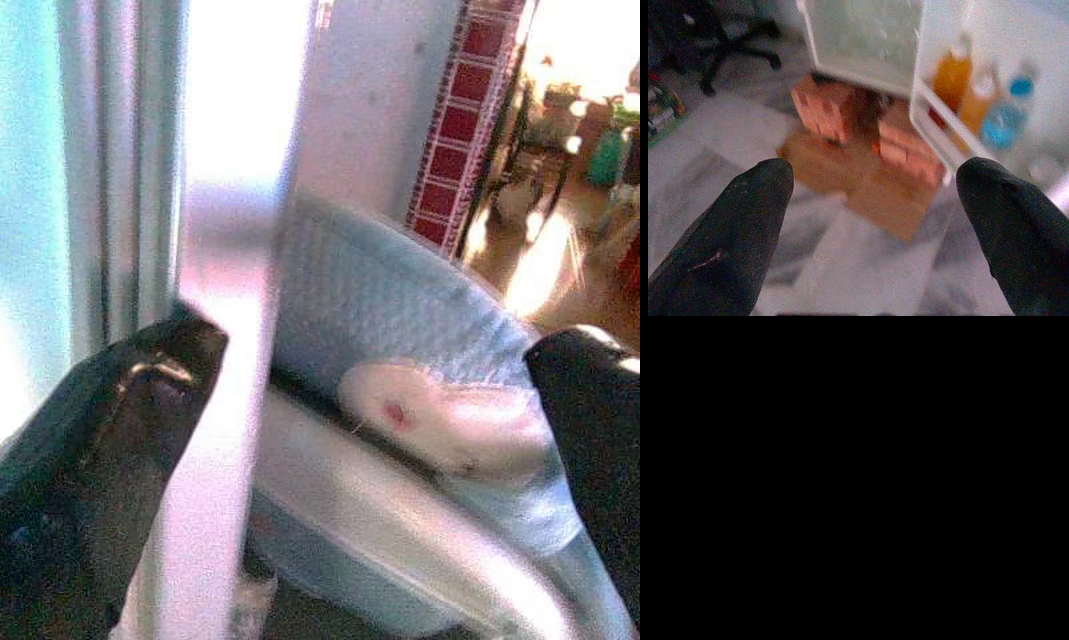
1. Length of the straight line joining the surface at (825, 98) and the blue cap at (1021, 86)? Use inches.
24.2
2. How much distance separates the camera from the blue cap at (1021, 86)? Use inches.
15.5
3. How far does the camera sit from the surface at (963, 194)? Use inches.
3.8
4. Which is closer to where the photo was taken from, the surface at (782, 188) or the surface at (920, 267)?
surface at (782, 188)
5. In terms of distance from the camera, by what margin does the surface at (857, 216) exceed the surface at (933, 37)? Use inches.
13.9
